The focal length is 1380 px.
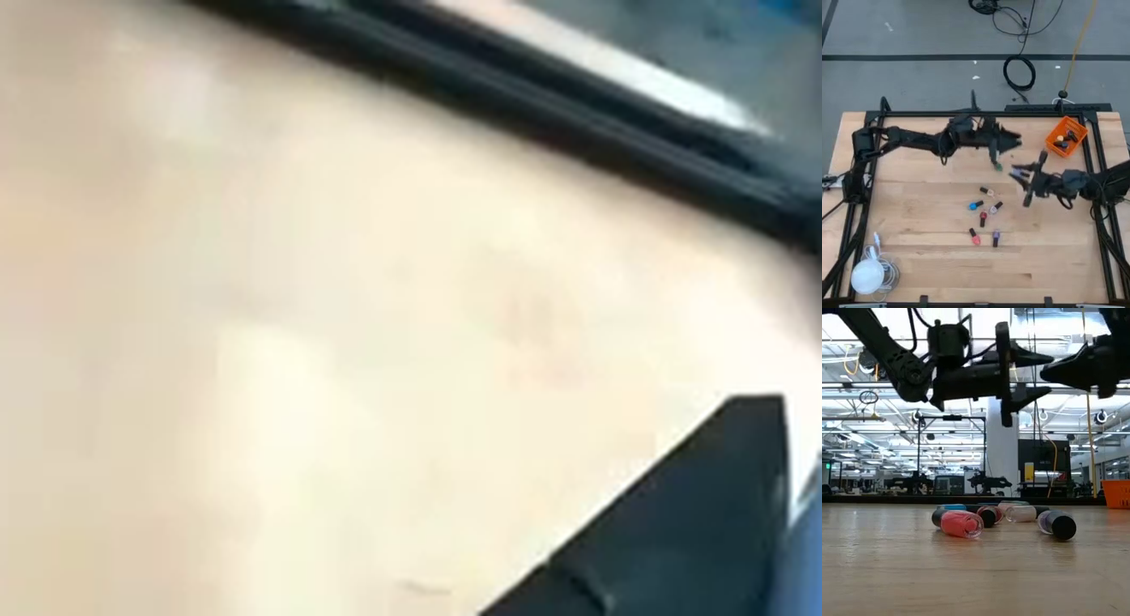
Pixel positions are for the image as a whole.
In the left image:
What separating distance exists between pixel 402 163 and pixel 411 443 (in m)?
0.180

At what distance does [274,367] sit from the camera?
1.455 ft

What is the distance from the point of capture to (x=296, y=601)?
0.370 metres

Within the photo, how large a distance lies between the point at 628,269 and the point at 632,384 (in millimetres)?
92

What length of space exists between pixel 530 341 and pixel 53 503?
0.205 metres

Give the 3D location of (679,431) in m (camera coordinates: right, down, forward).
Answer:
(0.101, 0.047, 0.517)

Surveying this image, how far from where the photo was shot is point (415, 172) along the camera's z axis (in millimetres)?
590

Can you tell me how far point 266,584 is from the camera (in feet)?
1.220

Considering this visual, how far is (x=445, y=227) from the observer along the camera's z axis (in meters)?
0.564

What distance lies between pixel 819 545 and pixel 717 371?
0.498 m

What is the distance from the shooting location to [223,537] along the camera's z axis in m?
0.378

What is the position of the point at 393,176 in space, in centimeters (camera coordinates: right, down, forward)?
(-0.4, -5.4, 57.9)

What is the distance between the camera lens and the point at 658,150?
693 mm

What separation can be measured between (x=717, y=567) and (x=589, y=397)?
17.22 inches

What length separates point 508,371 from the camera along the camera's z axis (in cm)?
49.7

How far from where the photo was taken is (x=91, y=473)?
0.378m

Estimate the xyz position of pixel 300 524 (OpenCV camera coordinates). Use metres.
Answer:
(-0.026, 0.057, 0.394)
